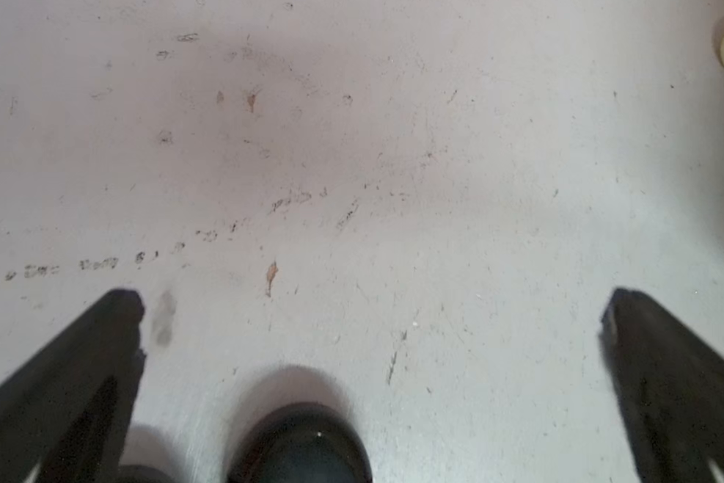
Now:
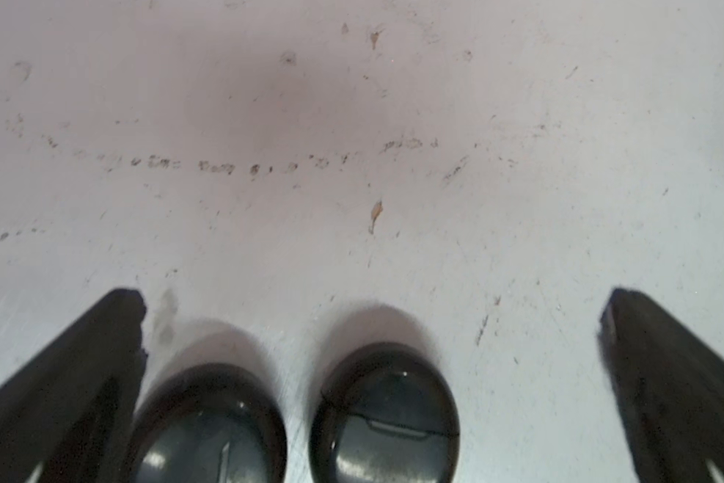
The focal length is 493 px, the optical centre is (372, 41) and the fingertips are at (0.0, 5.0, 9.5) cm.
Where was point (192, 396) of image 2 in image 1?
out of view
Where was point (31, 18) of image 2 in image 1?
out of view
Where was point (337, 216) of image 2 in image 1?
[232, 287]
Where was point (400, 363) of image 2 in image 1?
[307, 424]
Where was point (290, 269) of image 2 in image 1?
[188, 351]
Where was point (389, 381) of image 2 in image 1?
[295, 446]
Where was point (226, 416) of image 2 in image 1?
out of view
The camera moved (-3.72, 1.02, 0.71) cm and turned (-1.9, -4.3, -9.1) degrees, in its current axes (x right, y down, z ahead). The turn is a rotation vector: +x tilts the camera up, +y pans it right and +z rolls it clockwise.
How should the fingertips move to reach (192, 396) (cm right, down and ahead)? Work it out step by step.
Same point in image 1: out of view, so can't triangulate
Depth by eye ≈ 14.7 cm
Right of the camera ≈ -5.4 cm
Down from the camera ≈ 9.9 cm
From the fingertips = (right, down, depth) − fingertips = (-5.4, 9.9, 14.7) − (0.0, 5.0, 9.5) = (-5.4, 4.9, 5.2) cm
Would the fingertips close on that exact spot? no
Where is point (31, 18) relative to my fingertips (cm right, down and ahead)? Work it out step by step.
Same point in image 1: out of view, so can't triangulate
Depth by eye ≈ 17.0 cm
Right of the camera = (x − centre x) × depth ÷ focal length = (31 − 372) × 17.0 ÷ 493 = -11.8 cm
Down from the camera = (y − centre y) × depth ÷ focal length = (18 − 41) × 17.0 ÷ 493 = -0.8 cm
From the fingertips = (right, down, depth) − fingertips = (-11.8, -0.8, 17.0) − (0.0, 5.0, 9.5) = (-11.8, -5.8, 7.5) cm
Would the fingertips close on that exact spot? no
